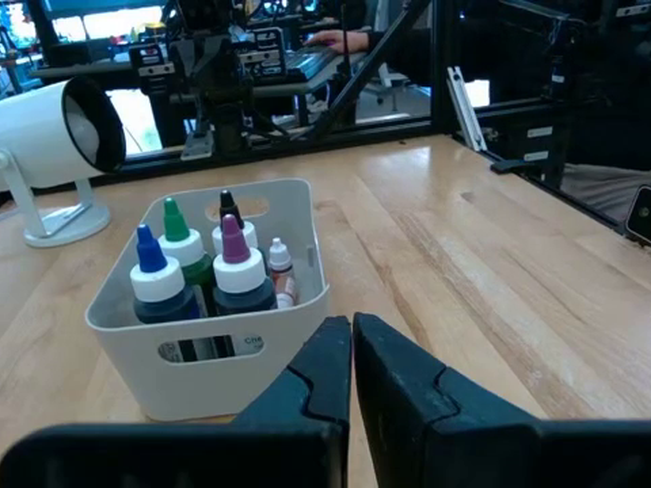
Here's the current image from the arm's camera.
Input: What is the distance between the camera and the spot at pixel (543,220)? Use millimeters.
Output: It's roughly 466 mm from the lens.
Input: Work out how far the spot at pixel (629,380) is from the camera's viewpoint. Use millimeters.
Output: Estimated at 276 mm.
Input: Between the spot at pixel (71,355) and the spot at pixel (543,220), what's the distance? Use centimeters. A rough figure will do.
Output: Close to 46 cm.
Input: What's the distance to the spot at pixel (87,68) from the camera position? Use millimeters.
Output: Maybe 1071 mm.
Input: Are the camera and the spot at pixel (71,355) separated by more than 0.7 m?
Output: No
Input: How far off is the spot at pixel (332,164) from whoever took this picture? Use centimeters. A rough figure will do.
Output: It's about 69 cm away.
